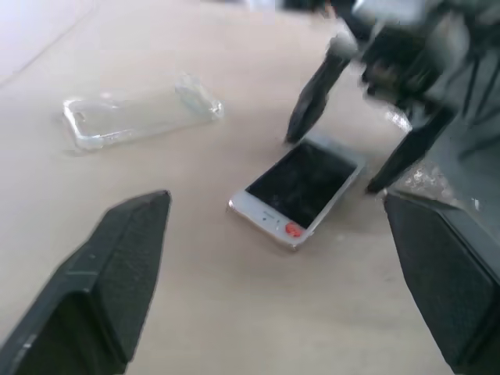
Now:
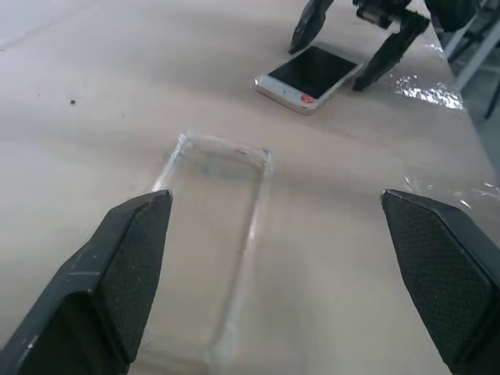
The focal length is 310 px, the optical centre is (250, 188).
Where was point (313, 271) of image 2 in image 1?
out of view
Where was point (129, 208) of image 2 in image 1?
on the gripper
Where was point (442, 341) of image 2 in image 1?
on the gripper
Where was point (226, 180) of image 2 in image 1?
out of view
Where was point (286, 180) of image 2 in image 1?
out of view
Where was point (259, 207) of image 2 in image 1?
out of view
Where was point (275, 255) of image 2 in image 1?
out of view
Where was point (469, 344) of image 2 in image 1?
on the gripper
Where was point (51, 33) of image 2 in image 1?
out of view
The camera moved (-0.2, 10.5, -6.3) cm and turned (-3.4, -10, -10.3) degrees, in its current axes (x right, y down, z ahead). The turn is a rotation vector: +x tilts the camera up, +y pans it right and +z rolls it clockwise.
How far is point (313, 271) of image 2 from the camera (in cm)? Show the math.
In image 1: out of view, so can't triangulate
Depth by eye ≈ 15.0 cm
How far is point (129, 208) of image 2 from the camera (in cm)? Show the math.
In image 1: it moves with the camera, so can't triangulate
Depth by eye ≈ 7.5 cm
